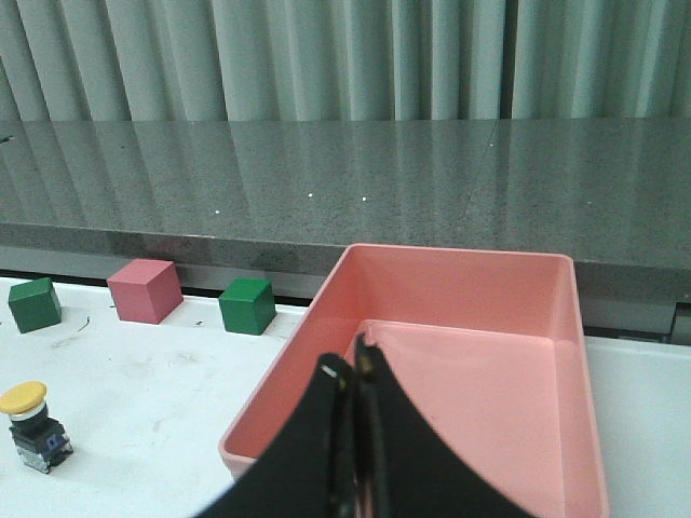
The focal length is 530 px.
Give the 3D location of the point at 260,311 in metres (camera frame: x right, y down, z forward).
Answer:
(-0.098, 0.078, 0.640)

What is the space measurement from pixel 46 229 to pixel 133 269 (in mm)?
182

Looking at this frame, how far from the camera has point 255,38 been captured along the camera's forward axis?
1.247 meters

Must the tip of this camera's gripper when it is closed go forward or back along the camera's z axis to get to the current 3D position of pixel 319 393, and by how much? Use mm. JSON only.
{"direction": "back", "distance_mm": 23}

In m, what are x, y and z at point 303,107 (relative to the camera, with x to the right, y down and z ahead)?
(-0.091, -0.328, 1.255)

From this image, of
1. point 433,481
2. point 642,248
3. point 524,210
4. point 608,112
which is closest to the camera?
point 433,481

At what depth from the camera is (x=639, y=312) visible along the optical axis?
1.866ft

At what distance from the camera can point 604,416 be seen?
1.589ft

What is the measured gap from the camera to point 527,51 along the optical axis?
41.58 inches

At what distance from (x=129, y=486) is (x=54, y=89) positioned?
1353mm

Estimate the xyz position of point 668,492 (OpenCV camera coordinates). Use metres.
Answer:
(0.250, 0.188, 0.409)

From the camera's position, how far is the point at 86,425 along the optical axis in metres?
0.535

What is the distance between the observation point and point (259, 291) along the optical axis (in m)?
0.640

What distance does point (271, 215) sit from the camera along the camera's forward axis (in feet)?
2.422

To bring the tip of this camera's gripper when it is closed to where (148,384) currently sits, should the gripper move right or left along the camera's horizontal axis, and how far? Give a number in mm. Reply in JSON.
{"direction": "left", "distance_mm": 214}

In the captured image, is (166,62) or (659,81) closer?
(659,81)

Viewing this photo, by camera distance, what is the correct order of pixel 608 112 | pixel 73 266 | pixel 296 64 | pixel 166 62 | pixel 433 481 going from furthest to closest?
1. pixel 166 62
2. pixel 296 64
3. pixel 608 112
4. pixel 73 266
5. pixel 433 481

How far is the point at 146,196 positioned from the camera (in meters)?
0.853

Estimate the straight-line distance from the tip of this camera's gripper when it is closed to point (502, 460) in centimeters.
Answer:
38.4

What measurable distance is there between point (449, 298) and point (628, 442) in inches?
8.56

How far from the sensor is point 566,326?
19.55 inches

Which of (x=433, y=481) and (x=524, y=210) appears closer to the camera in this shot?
(x=433, y=481)

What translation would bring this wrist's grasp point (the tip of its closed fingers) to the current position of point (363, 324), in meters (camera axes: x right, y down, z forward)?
(0.022, 0.061, 0.518)

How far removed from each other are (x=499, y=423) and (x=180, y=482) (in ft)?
0.932

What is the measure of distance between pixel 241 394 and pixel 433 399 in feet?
0.646

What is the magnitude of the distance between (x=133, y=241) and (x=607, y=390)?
0.600 metres

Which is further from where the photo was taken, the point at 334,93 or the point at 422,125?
the point at 334,93
